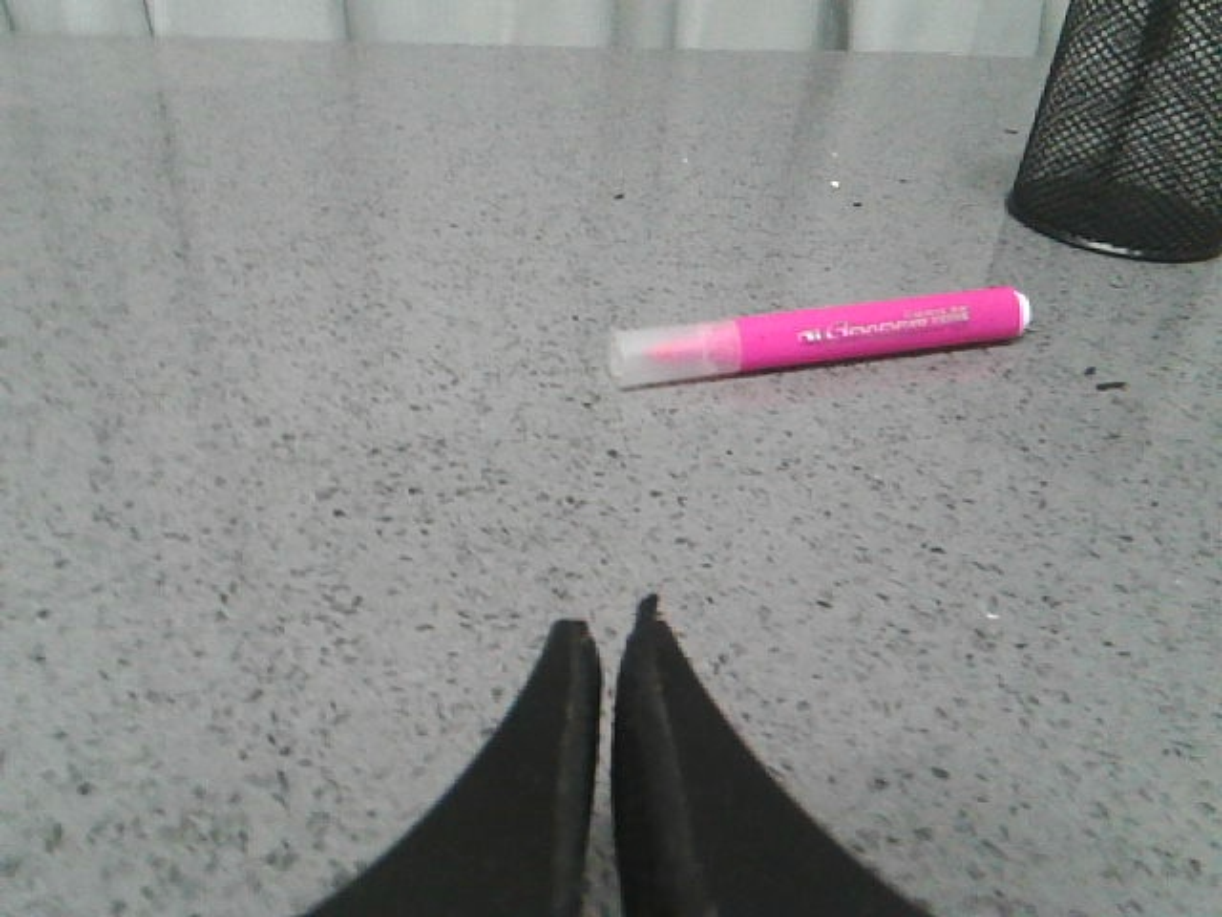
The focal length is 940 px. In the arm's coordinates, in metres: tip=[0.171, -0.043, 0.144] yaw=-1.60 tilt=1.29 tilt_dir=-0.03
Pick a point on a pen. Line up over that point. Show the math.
Pen: at (974, 316)
Spot straight below the gripper: (594, 880)
Error right in the picture ~ 0.109 m
Error up in the picture ~ 0.168 m
Picture right, in the arm's axes = (cos(yaw), sin(yaw)) = (cos(-1.60), sin(-1.60)) = (-0.029, -1.000)
Picture up, in the arm's axes = (-sin(yaw), cos(yaw)) = (1.000, -0.029)
Move = error right * picture right + error up * picture up = 0.109 * (-0.029, -1.000) + 0.168 * (1.000, -0.029) = (0.165, -0.114) m
Target = tip + move = (0.171, -0.043) + (0.165, -0.114) = (0.336, -0.157) m
Length of the move = sqrt(0.165**2 + (-0.114)**2) = 0.201 m
Lined up already (within 0.02 m)? 0.201 >= 0.02, so no
